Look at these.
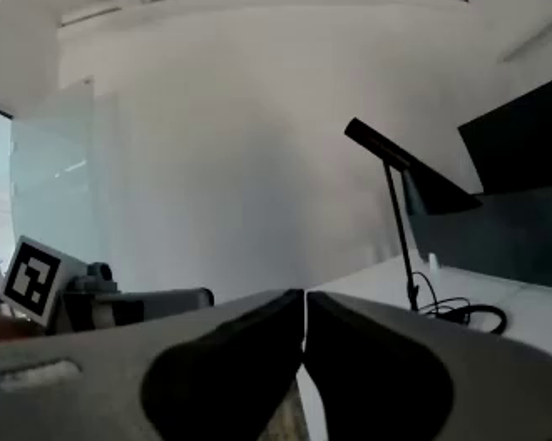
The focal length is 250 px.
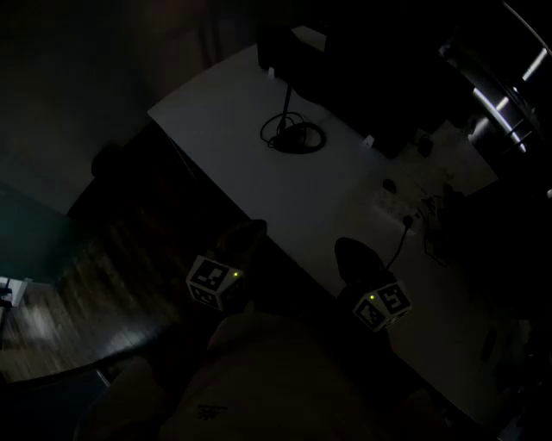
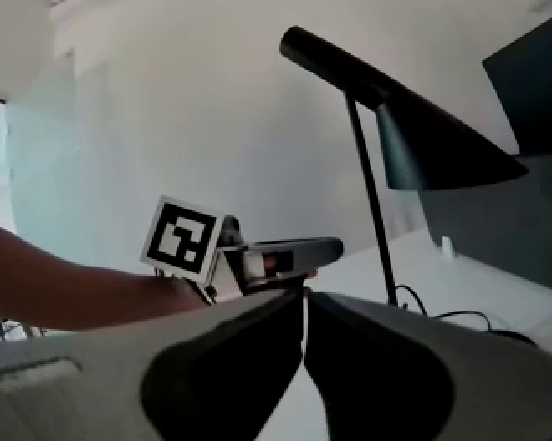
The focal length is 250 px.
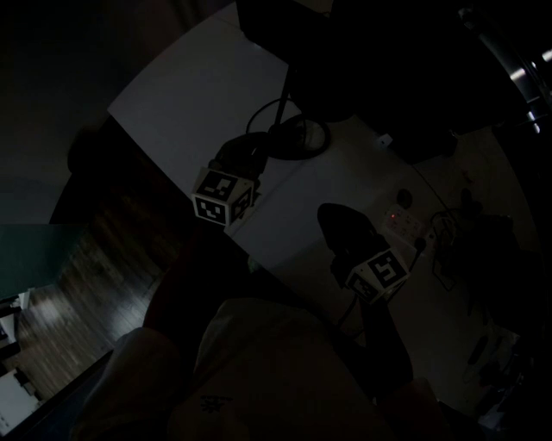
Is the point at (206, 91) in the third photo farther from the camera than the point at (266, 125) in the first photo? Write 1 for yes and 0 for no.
0
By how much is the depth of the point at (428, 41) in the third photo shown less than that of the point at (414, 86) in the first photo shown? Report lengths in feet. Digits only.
1.6
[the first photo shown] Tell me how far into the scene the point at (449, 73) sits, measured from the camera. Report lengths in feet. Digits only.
6.3
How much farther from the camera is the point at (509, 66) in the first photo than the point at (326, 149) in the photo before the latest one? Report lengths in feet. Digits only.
1.3
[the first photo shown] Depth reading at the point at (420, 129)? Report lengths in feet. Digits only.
6.2
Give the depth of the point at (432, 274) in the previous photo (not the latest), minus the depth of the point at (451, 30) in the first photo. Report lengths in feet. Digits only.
-4.5
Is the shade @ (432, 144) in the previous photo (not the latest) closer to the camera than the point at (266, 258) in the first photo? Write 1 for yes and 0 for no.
1
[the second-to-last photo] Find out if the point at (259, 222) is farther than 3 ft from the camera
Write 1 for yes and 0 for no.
1
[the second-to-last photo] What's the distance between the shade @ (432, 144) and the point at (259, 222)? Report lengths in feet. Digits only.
4.8
